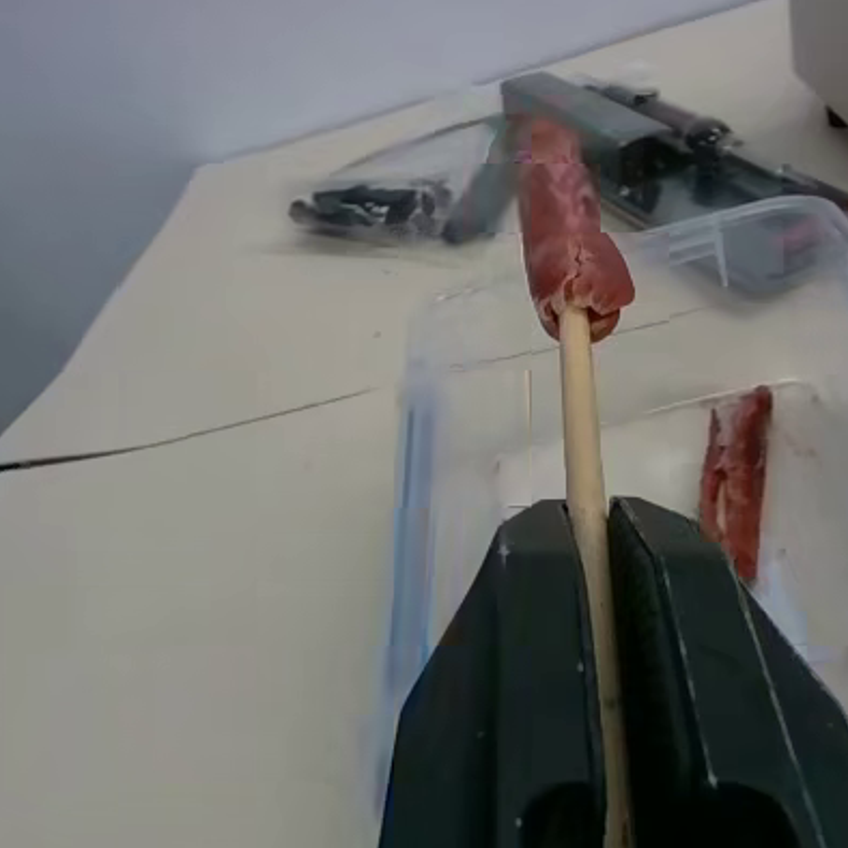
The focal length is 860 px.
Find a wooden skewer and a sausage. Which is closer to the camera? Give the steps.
Wooden skewer: pixel (586, 500), depth ≈ 9.8 cm
Sausage: pixel (571, 259), depth ≈ 14.0 cm
Comparison: 9.8 < 14.0
Closer to the camera: wooden skewer
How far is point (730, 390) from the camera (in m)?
0.298
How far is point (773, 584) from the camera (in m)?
0.238
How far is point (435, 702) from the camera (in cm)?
6.7
